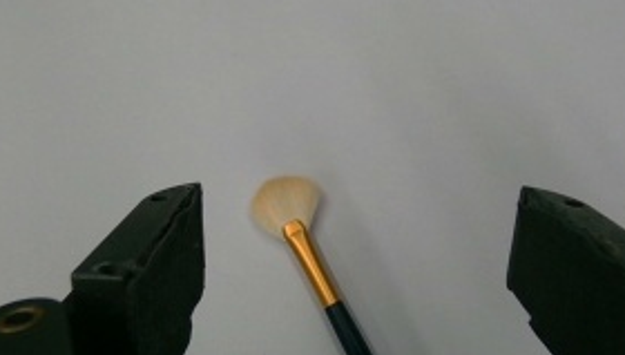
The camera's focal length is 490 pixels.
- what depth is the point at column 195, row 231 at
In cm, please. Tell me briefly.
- It's roughly 9.6 cm from the lens.
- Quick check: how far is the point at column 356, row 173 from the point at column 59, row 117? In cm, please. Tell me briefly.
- About 13.9 cm apart.
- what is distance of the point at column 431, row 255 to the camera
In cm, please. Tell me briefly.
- Maybe 18.5 cm.
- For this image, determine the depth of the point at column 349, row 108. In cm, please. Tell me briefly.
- Estimated at 21.1 cm.
